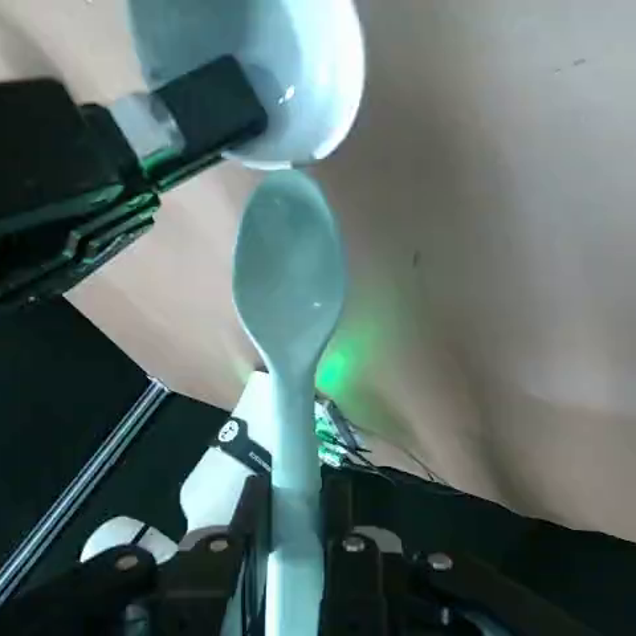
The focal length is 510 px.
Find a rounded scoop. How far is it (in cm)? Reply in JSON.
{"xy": [290, 259], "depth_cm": 15.0}
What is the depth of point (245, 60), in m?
0.227
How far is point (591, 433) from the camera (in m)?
0.494
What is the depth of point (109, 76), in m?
0.455
